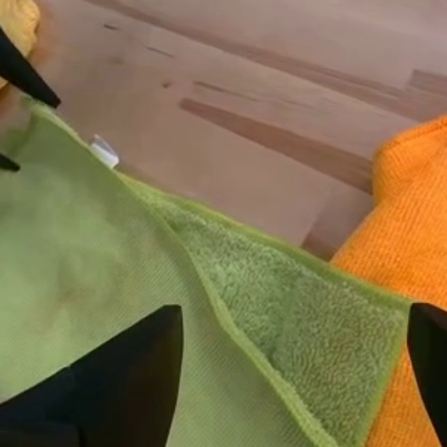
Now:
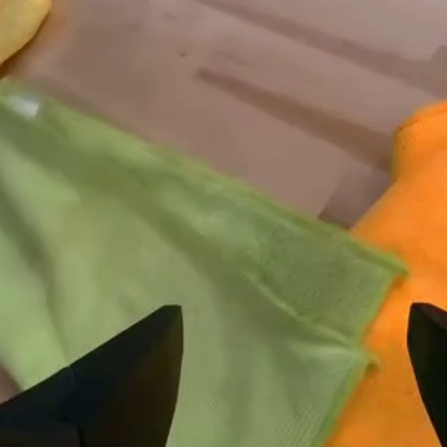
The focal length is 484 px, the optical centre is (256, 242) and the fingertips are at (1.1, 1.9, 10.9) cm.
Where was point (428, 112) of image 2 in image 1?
[406, 135]
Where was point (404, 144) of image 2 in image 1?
[384, 167]
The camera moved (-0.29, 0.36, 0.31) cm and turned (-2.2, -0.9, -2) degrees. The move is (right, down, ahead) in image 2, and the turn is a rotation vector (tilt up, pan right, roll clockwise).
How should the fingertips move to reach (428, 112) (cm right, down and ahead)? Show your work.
In image 1: (406, 135)
Lens distortion: small
With the camera's turn undone = (406, 135) rotated by (2.2, 0.9, 2) degrees = (420, 120)
Parallax in x = 420 - 428 = -8 px, too small to triangulate
Depth by eye ~ 21.6 cm
Right of the camera = (x - centre x) * depth / focal length = (428 - 256) * 21.6 / 484 = 7.7 cm
Down from the camera = (y - centre y) * depth / focal length = (112 - 242) * 21.6 / 484 = -5.8 cm
From the fingertips = (right, down, depth) - fingertips = (7.7, -5.8, 21.6) - (1.1, 1.9, 10.9) = (6.6, -7.7, 10.7) cm
Would closing now pinch that exact spot? no
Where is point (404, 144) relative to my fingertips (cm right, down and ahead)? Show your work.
In image 1: (384, 167)
Lens distortion: small
With the camera's turn undone = (384, 167) rotated by (2.2, 0.9, 2) degrees = (396, 152)
Parallax in x = 396 - 404 = -8 px, too small to triangulate
Depth by eye ~ 21.6 cm
Right of the camera = (x - centre x) * depth / focal length = (404 - 256) * 21.6 / 484 = 6.6 cm
Down from the camera = (y - centre y) * depth / focal length = (144 - 242) * 21.6 / 484 = -4.4 cm
From the fingertips = (right, down, depth) - fingertips = (6.6, -4.4, 21.6) - (1.1, 1.9, 10.9) = (5.5, -6.3, 10.7) cm
Would closing now pinch that exact spot? no
